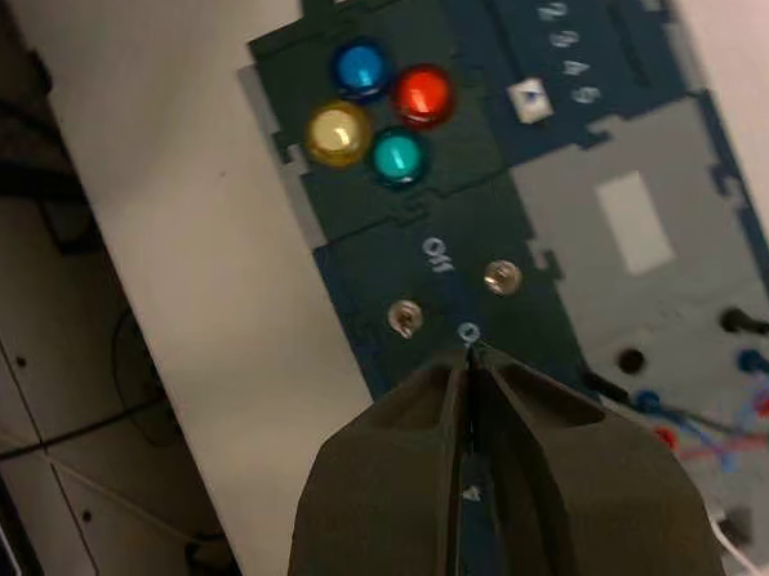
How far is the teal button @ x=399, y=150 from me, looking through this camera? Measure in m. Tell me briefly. The teal button @ x=399, y=150 lies at roughly 0.268 meters from the camera.
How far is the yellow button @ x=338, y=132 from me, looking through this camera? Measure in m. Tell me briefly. The yellow button @ x=338, y=132 lies at roughly 0.269 meters from the camera.
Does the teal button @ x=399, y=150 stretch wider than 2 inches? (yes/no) no
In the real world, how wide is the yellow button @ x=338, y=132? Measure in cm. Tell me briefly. Width-wise, the yellow button @ x=338, y=132 comes in at 3.0 centimeters.
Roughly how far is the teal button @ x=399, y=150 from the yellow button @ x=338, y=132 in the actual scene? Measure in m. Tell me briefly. distance from the teal button @ x=399, y=150 to the yellow button @ x=338, y=132 is roughly 0.031 meters
